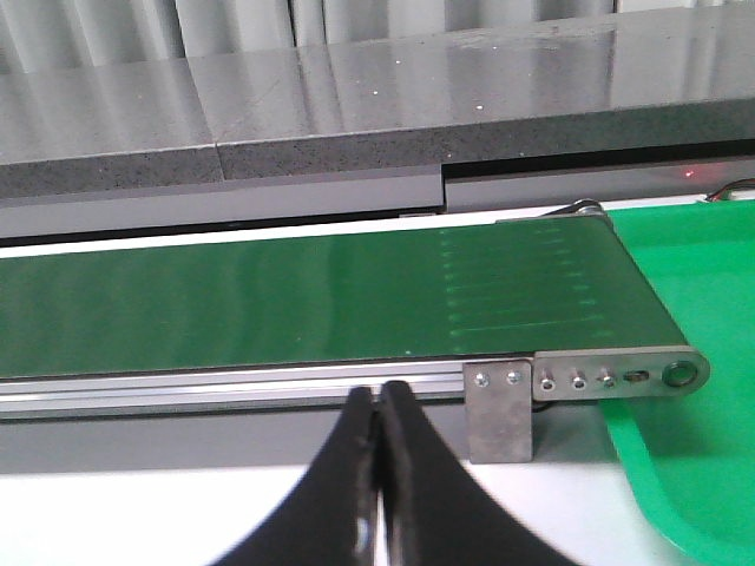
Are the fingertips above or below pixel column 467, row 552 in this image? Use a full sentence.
The fingertips appear above pixel column 467, row 552 in the image.
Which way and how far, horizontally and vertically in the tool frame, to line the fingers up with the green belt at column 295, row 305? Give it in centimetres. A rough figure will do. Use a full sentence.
Aligning the claw with the green belt at column 295, row 305 in the end effector's frame takes 5 cm to the left and 7 cm down.
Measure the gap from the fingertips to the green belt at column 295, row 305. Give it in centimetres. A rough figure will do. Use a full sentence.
From the end effector fingertips to the green belt at column 295, row 305 it is 24 cm.
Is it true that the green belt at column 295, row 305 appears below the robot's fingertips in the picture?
No.
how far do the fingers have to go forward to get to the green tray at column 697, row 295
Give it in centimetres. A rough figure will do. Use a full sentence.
Projected onto the approach axis, the distance from the fingertips to the green tray at column 697, row 295 comes to 30 cm.
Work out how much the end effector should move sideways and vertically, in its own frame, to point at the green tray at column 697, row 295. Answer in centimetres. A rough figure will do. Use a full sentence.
Aligning the claw with the green tray at column 697, row 295 in the tool frame takes 23 cm to the right and 10 cm down.
